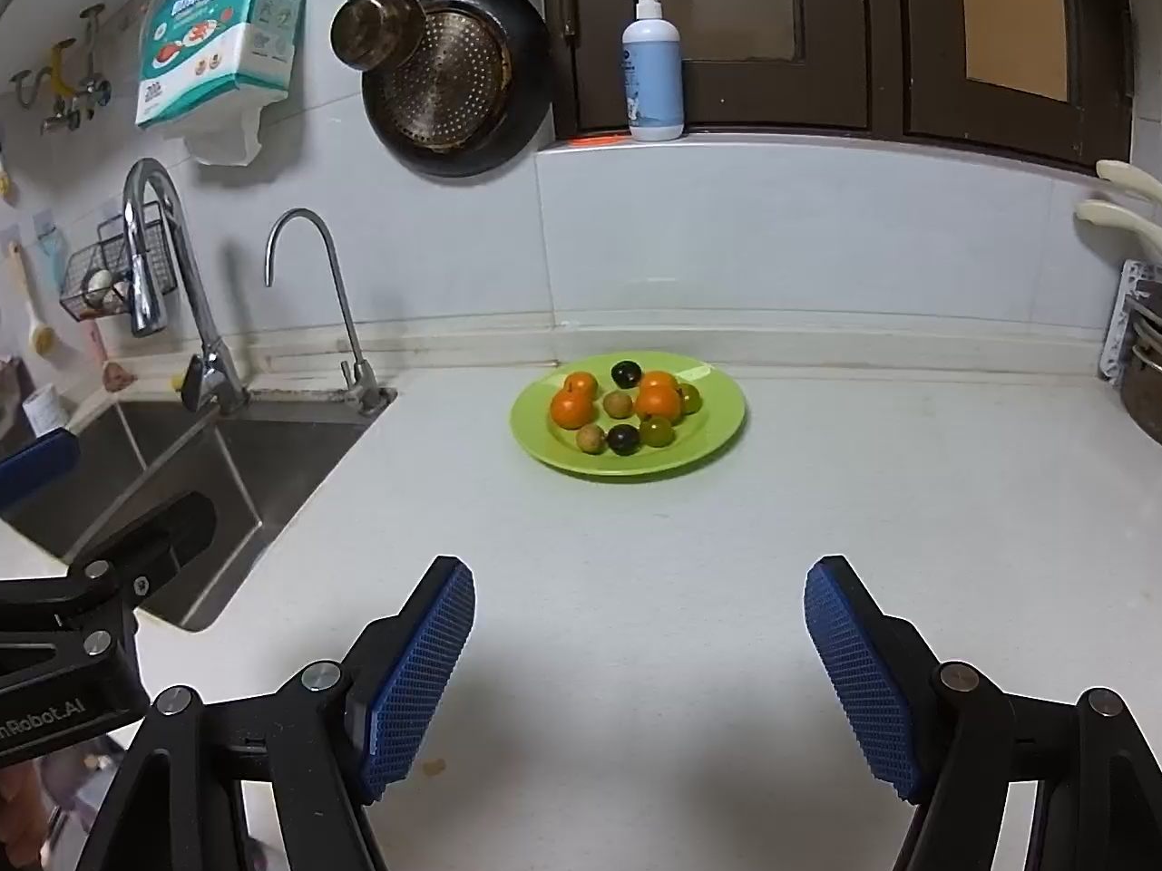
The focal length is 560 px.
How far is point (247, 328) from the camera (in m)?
0.696
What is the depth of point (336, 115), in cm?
52.4
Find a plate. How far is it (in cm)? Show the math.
Position in the image: (714, 422)
Edge pixels: (511, 429), (743, 399)
Size in the image = √((743 − 511)² + (429 − 399)²) = 234 px
True size ≈ 21.5 cm
Distance = focal length × true size ÷ size in the image = 560 × 21.5 ÷ 234 = 51.5 cm
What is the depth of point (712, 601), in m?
0.341
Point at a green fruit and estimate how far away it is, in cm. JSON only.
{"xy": [659, 430], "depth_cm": 47.8}
